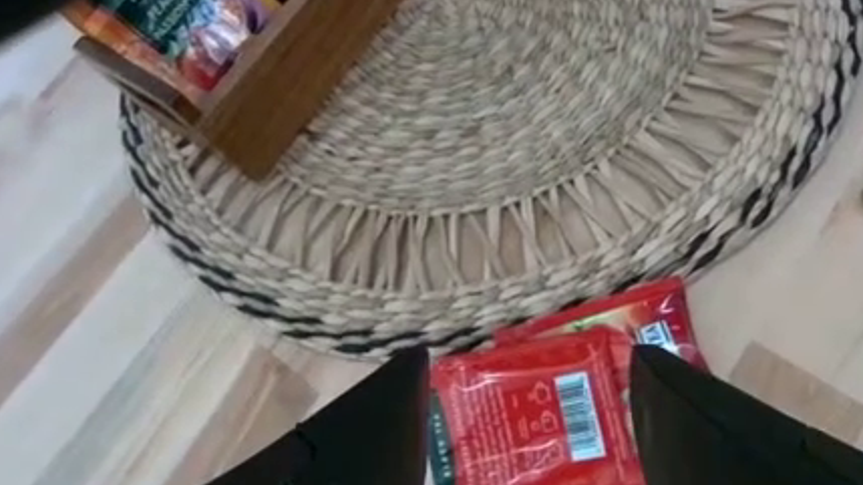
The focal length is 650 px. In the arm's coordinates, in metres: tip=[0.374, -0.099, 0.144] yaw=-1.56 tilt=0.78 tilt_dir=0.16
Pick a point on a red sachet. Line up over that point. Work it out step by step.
Red sachet: pixel (522, 439)
Spot straight below the gripper: (561, 473)
Offset right in the image ≈ -0.014 m
Offset up in the image ≈ 0.012 m
Image right, in the arm's axes = (cos(yaw), sin(yaw)) = (cos(-1.56), sin(-1.56)) = (0.011, -1.000)
Image up, in the arm's axes = (-sin(yaw), cos(yaw)) = (1.000, 0.011)
Move = offset right × image right + offset up × image up = -0.014 × (0.011, -1.000) + 0.012 × (1.000, 0.011) = (0.012, 0.014) m
New position = tip + move = (0.374, -0.099) + (0.012, 0.014) = (0.386, -0.085) m
Distance to move = √(0.012² + 0.014²) = 0.018 m
Lined up already (within 0.02 m)? 0.018 < 0.02, so yes
